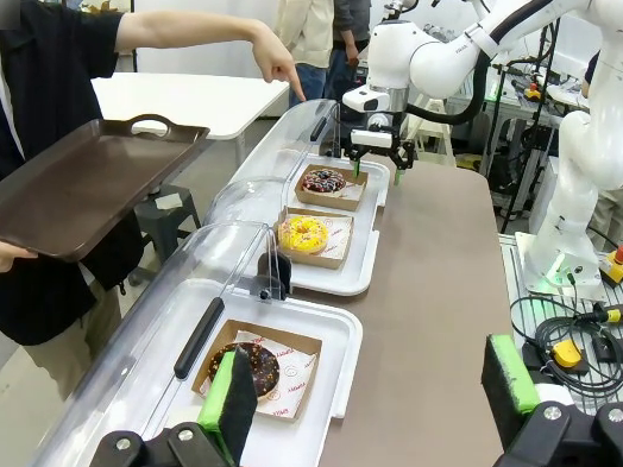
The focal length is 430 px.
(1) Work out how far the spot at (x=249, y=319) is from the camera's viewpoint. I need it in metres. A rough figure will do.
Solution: The depth is 0.63 metres.
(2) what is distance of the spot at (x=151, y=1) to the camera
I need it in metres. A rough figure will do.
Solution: Approximately 2.60 metres.
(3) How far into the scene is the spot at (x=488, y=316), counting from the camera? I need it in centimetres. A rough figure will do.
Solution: Somewhere near 67 centimetres.
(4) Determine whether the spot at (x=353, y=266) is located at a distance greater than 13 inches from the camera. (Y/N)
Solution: Y.
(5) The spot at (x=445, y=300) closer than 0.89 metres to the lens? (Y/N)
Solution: Y.
